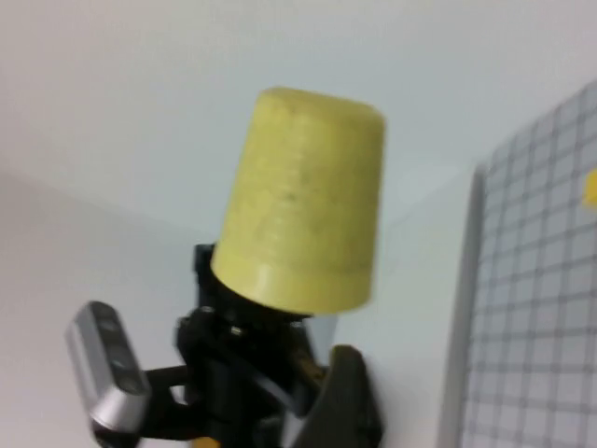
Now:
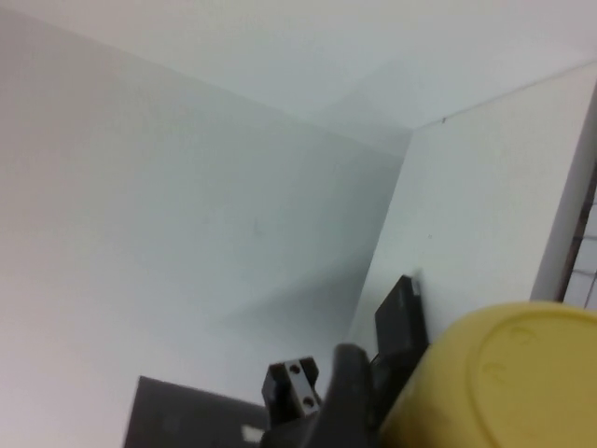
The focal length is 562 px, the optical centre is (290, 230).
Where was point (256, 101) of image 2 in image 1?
[210, 225]
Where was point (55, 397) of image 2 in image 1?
out of view
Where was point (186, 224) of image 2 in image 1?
[145, 335]
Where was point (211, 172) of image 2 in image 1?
[170, 287]
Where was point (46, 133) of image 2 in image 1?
[20, 256]
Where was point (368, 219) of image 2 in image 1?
[316, 328]
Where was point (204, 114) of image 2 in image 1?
[164, 237]
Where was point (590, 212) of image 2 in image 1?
[476, 267]
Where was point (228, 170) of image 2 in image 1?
[185, 285]
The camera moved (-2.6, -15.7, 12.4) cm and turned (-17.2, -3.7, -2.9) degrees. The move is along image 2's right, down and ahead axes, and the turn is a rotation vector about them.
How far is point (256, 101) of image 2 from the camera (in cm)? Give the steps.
Same point in image 1: (210, 225)
Lens distortion: small
Without the rotation = (210, 225) rotated by (17.2, 3.7, 2.9) degrees = (249, 48)
Parallax in y = 48 - 101 = -53 px
Pixels from centre = 48 - 230 = -182 px
Depth = (focal length * move down - pixels from centre * move ahead) / parallax = (562 * (-15.7) - (-182) * 12.4) / (-53) = (-8823.4 - (-2256.8)) / (-53) = -6566.6 / (-53) = 123.9 cm
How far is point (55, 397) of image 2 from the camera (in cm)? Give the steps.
Same point in image 1: out of view, so can't triangulate
Estimated depth: about 109.0 cm
